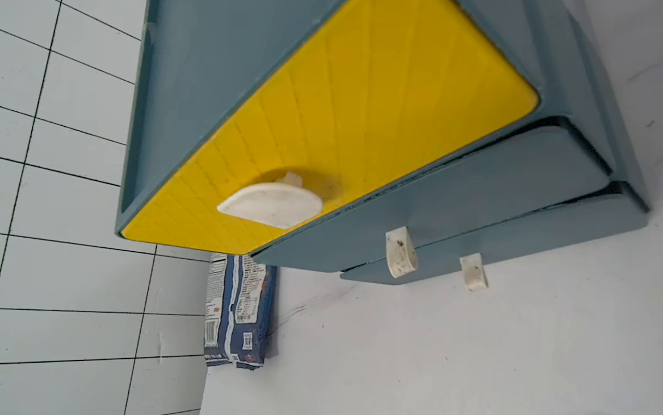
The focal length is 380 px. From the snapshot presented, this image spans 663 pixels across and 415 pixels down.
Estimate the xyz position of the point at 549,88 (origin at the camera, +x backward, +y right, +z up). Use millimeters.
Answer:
(-112, 65, 33)

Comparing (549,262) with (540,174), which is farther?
(549,262)

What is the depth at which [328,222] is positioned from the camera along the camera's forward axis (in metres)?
0.184

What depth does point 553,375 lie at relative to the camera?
228 millimetres

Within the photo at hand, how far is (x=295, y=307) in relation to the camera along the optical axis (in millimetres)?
443

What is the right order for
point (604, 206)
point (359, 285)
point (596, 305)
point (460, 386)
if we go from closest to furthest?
1. point (604, 206)
2. point (596, 305)
3. point (460, 386)
4. point (359, 285)

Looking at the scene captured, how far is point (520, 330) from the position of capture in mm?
249

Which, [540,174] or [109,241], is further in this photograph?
[109,241]

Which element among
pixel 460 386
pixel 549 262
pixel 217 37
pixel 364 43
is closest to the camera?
pixel 364 43

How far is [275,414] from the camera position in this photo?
1.414 ft

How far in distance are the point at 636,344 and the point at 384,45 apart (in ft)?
0.712

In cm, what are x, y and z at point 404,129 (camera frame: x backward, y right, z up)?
(-12.1, 2.3, 2.3)

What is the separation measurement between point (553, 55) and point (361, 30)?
7.3cm

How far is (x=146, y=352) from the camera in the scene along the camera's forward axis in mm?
565

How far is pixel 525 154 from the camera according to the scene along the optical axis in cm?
13.2

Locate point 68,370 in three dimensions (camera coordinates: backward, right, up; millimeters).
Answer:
(-503, -343, -199)

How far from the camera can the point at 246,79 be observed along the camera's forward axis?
0.362 ft

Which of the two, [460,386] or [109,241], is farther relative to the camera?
[109,241]

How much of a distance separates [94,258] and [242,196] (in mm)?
481

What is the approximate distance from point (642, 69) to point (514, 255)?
0.423ft

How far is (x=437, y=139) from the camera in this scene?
0.125 m

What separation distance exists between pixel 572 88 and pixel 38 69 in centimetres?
58.3

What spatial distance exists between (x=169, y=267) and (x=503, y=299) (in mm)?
491
